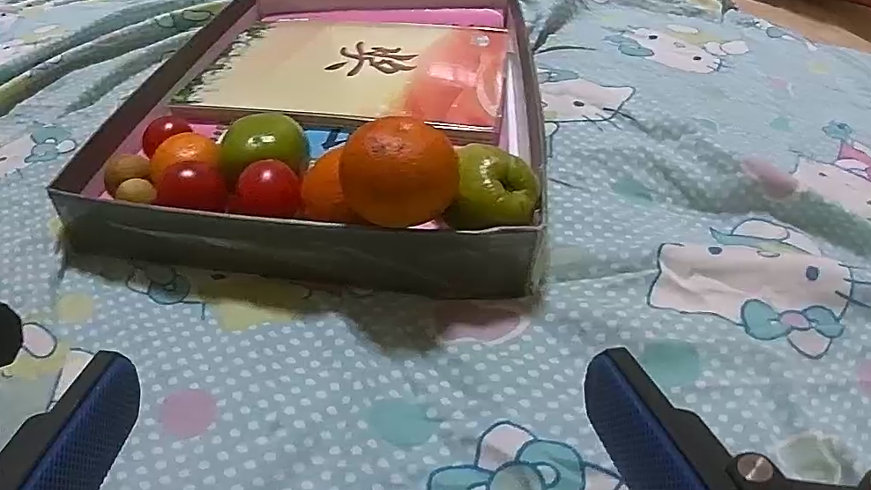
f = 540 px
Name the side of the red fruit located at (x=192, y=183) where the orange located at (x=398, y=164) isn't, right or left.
left
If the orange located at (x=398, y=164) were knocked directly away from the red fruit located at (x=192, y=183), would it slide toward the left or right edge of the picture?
right
